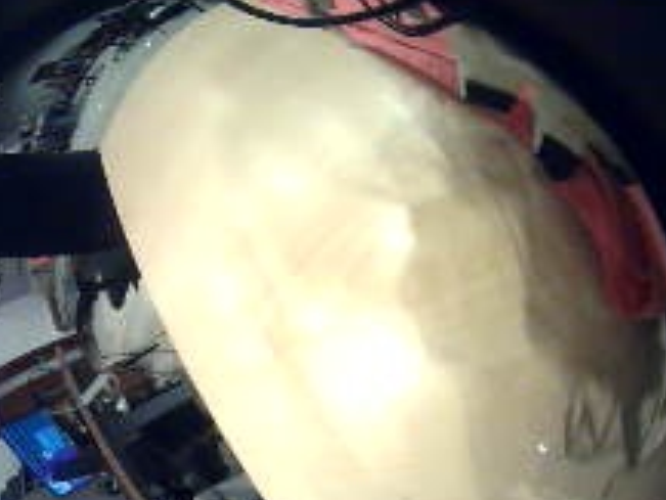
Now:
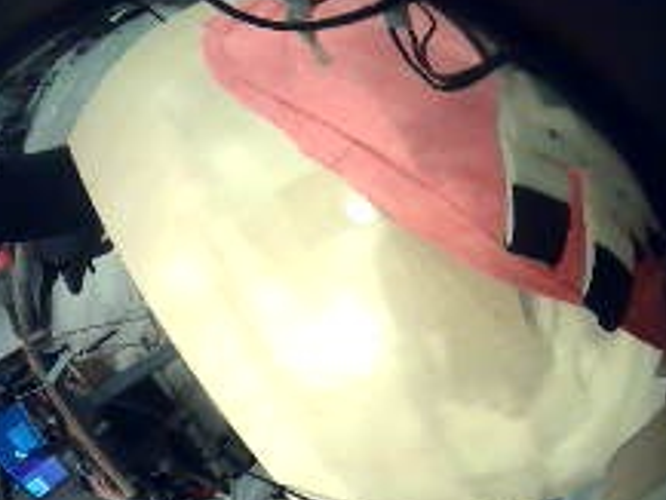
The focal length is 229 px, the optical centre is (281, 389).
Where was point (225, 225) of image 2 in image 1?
[348, 382]
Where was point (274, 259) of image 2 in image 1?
[415, 456]
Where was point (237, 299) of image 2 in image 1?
[341, 470]
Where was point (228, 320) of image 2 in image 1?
[320, 482]
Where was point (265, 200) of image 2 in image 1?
[433, 375]
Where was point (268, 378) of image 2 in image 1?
out of view
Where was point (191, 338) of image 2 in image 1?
[261, 471]
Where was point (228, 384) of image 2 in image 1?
out of view
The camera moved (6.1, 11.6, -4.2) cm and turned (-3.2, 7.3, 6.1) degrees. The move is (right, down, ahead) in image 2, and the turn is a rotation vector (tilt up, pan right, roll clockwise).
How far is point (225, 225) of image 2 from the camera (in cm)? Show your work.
Same point in image 1: (348, 382)
Lens distortion: too large to triangulate
Depth ≈ 15.2 cm
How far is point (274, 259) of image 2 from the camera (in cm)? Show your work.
Same point in image 1: (415, 456)
Lens distortion: too large to triangulate
Depth ≈ 15.4 cm
